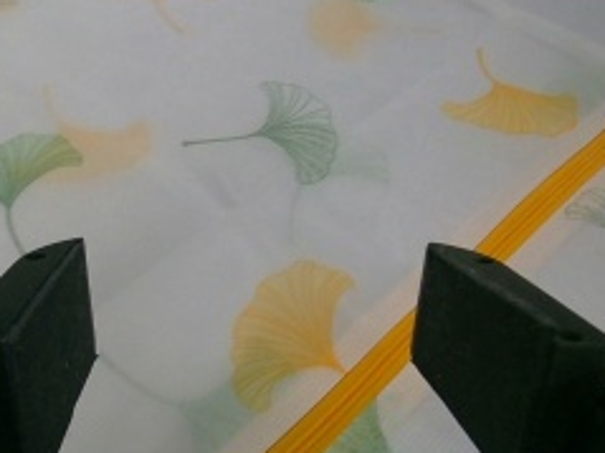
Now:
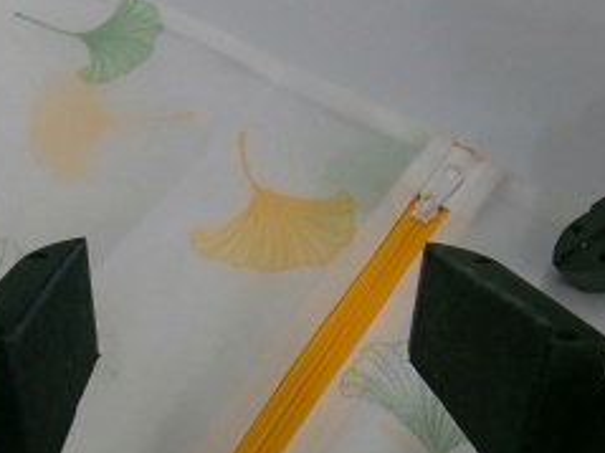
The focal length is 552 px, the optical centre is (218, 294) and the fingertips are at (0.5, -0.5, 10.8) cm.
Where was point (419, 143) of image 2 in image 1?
out of view
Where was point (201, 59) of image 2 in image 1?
out of view
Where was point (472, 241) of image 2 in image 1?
out of view
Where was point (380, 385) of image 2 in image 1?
[602, 215]
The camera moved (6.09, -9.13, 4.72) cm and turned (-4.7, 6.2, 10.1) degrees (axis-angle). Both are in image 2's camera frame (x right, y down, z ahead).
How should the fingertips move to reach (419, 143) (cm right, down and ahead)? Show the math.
Match in image 1: out of view, so can't triangulate
Estimated depth ~ 20.2 cm
Right of the camera = (x - centre x) * depth / focal length = (419 - 218) * 20.2 / 552 = 7.4 cm
Down from the camera = (y - centre y) * depth / focal length = (143 - 294) * 20.2 / 552 = -5.5 cm
From the fingertips = (right, down, depth) - fingertips = (7.4, -5.5, 20.2) - (0.5, -0.5, 10.8) = (6.9, -5.0, 9.4) cm
Is that point where the fingertips would close? no
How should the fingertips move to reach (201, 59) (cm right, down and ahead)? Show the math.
Match in image 1: out of view, so can't triangulate
Estimated depth ~ 22.1 cm
Right of the camera = (x - centre x) * depth / focal length = (201 - 218) * 22.1 / 552 = -0.7 cm
Down from the camera = (y - centre y) * depth / focal length = (59 - 294) * 22.1 / 552 = -9.4 cm
From the fingertips = (right, down, depth) - fingertips = (-0.7, -9.4, 22.1) - (0.5, -0.5, 10.8) = (-1.2, -8.9, 11.3) cm
Is that point where the fingertips would close? no
